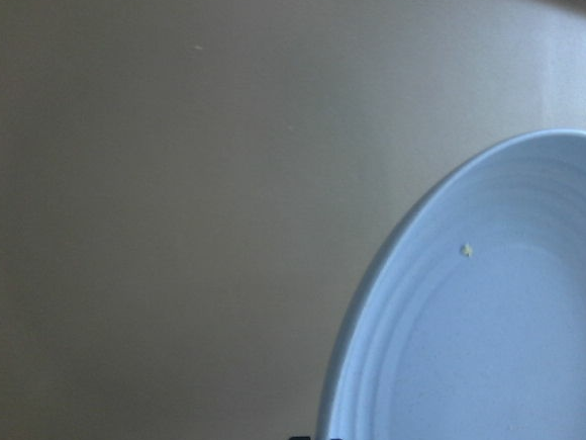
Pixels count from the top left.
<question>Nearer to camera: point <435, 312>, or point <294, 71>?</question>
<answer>Point <435, 312> is nearer.</answer>
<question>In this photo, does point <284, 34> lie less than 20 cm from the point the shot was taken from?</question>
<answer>No</answer>
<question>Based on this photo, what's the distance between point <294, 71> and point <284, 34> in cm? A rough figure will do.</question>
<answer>That's roughly 2 cm.</answer>
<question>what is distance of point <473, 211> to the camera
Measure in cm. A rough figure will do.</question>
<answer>Depth: 20 cm.</answer>
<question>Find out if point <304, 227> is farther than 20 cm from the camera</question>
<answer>Yes</answer>
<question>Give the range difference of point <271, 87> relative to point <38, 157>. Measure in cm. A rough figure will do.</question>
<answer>It's 6 cm deeper.</answer>
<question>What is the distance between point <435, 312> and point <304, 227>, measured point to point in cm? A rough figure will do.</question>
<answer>Straight line: 12 cm.</answer>
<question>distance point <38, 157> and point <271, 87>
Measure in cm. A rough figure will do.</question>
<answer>Looks like 14 cm.</answer>
